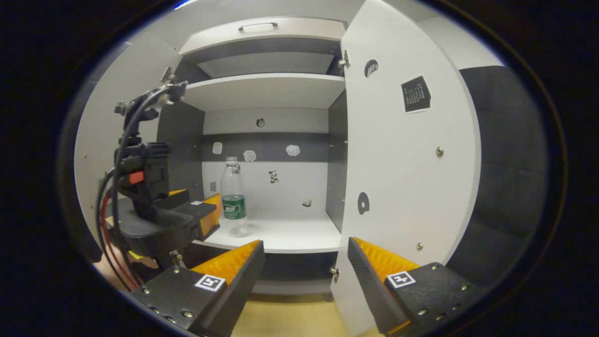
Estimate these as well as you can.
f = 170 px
Between the surface at (260, 169) and the surface at (394, 125), the lens is nearest to the surface at (394, 125).
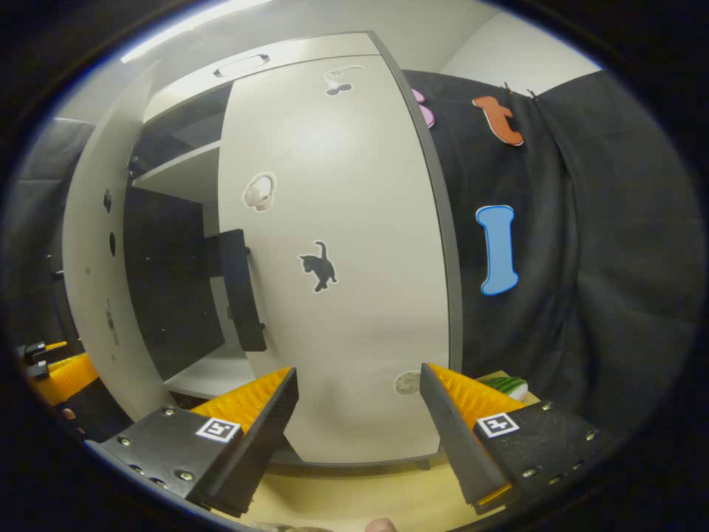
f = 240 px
Between the surface at (241, 383) and the surface at (502, 200), the lens is nearest to the surface at (241, 383).
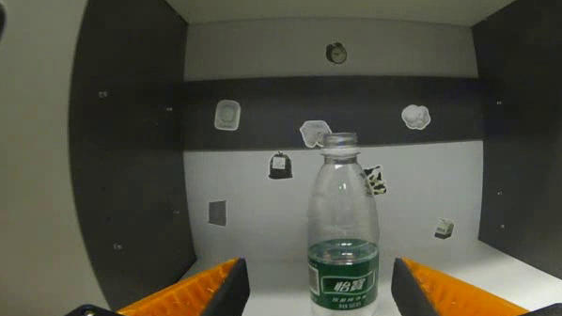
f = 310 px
Between the surface at (374, 264) and the surface at (364, 118), the lens is nearest to the surface at (374, 264).
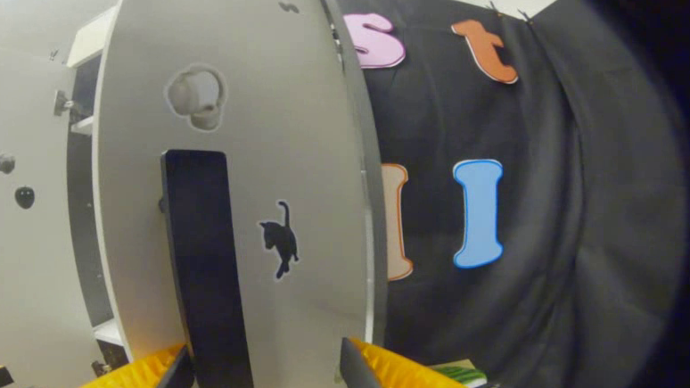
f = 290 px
Between the surface at (112, 284) and the surface at (439, 331), the lens is nearest to the surface at (112, 284).
